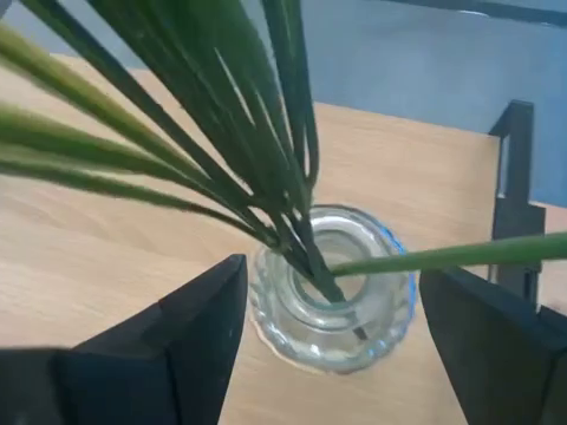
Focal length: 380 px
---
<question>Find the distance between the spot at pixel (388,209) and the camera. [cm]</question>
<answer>20.6</answer>
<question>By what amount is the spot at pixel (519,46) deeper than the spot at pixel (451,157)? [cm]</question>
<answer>106.8</answer>
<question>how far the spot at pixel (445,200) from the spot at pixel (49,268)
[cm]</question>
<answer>22.1</answer>
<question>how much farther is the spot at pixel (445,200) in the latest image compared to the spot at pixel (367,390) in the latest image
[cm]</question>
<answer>2.7</answer>
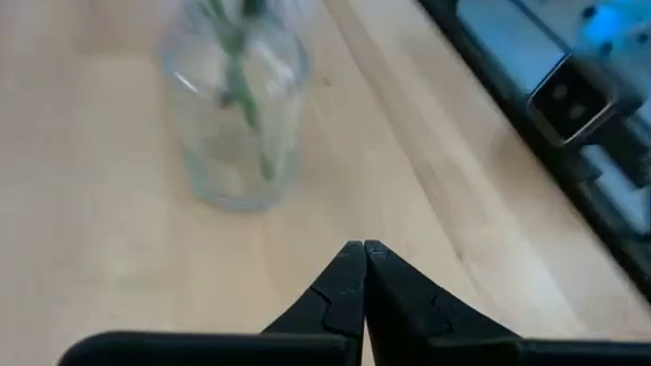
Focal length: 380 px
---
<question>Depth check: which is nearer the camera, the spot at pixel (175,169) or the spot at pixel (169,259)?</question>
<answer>spot at pixel (169,259)</answer>
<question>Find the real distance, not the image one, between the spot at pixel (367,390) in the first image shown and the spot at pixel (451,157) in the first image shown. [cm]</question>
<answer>13.3</answer>
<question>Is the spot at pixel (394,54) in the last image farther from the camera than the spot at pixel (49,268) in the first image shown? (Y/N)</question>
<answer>Y</answer>
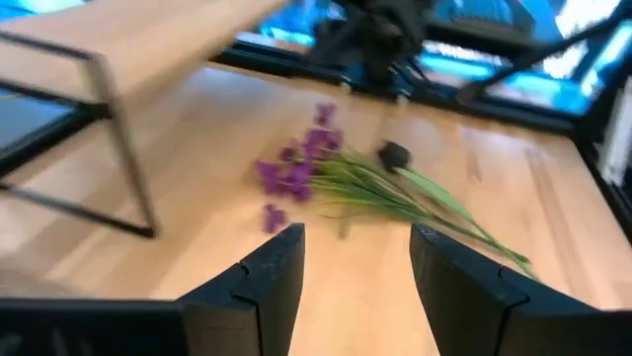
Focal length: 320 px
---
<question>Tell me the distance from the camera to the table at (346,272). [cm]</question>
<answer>31.1</answer>
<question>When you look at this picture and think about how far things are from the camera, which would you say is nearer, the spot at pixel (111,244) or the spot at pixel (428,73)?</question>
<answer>spot at pixel (111,244)</answer>
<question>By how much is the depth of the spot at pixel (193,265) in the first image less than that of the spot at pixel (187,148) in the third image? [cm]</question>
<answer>22.1</answer>
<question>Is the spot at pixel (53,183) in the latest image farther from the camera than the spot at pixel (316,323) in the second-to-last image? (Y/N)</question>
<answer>Y</answer>
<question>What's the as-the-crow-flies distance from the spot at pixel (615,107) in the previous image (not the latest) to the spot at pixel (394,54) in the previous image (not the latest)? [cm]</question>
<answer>15.2</answer>
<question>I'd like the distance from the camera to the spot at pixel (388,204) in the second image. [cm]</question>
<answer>21.2</answer>
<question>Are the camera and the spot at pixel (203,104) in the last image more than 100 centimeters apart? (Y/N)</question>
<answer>N</answer>
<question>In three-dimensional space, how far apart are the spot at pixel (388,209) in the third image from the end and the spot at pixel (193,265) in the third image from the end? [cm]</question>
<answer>10.9</answer>
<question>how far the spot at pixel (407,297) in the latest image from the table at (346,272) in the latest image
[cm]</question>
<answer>6.1</answer>
